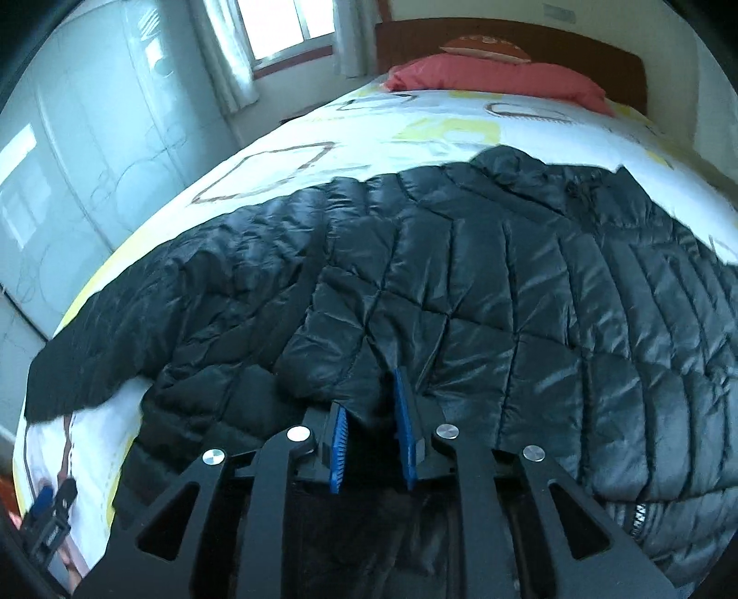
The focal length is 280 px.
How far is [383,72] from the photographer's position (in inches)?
46.29

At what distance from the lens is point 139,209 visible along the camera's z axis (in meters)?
1.332

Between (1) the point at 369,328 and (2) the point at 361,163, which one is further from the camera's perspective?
(2) the point at 361,163

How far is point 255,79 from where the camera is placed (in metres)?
1.448

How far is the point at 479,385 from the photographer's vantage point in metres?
0.117

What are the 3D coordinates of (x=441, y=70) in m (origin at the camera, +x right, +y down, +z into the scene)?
(0.252, -0.875, 0.758)

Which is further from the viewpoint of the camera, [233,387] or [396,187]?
[396,187]

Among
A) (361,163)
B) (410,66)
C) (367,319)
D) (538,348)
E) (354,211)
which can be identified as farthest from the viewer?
(410,66)

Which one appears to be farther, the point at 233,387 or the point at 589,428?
the point at 233,387

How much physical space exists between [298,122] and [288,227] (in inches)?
26.11

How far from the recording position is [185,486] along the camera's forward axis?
50mm

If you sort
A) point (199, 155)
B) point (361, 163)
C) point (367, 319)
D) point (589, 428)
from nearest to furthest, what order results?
point (589, 428) → point (367, 319) → point (361, 163) → point (199, 155)

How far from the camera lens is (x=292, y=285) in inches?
6.83

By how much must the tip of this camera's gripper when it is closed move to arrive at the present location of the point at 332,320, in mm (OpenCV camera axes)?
(-23, -29, 22)

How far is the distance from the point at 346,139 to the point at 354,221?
319 mm

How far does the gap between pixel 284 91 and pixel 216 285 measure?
6.681ft

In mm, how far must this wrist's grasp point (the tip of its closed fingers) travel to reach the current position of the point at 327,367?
24

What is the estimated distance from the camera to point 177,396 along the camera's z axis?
0.423 ft

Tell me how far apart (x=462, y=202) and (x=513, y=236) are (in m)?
0.055

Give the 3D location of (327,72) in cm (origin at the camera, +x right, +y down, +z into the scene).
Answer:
(-28.8, -145.8, 129.7)

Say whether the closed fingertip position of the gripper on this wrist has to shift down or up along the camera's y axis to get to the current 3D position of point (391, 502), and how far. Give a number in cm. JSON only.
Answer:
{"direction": "down", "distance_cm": 4.1}

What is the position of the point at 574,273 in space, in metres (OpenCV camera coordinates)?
(0.125, -0.021, 0.144)

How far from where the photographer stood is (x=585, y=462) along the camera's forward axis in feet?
0.266

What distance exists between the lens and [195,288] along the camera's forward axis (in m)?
0.181

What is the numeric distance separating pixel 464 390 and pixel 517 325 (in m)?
0.045

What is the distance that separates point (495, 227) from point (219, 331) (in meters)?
0.198

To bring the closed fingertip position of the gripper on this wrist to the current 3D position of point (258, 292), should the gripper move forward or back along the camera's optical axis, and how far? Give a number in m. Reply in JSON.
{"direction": "forward", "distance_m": 0.044}
